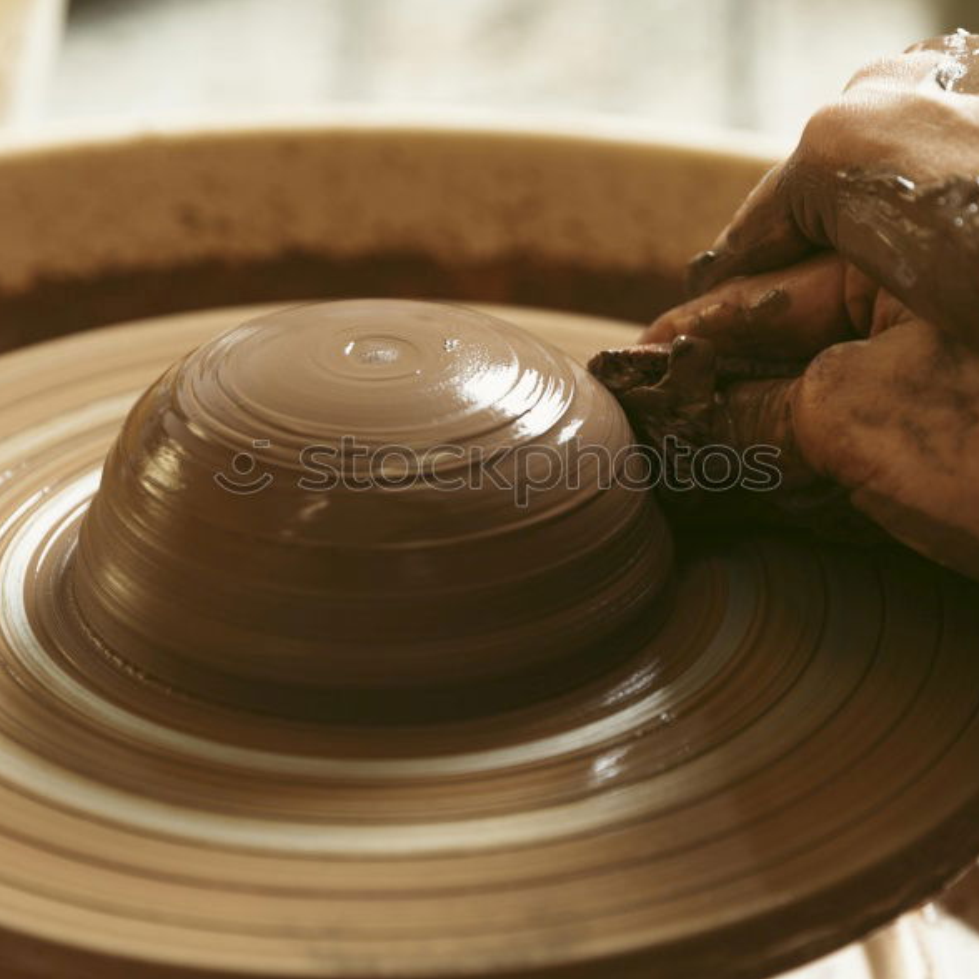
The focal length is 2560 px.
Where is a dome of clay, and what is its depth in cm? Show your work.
Position in the image: (368, 510)
Edges: (84, 530), (643, 490)
Size in pixels = √((643 − 84)² + (530 − 490)²) = 560 px
True size ≈ 12.4 cm
Depth = focal length × true size / size in pixels = 2560 × 12.4 / 560 = 56.7 cm
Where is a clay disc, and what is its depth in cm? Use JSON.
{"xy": [322, 828], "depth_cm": 53.3}
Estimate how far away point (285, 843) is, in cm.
52.9
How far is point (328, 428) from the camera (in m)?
0.566
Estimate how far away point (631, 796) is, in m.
0.543
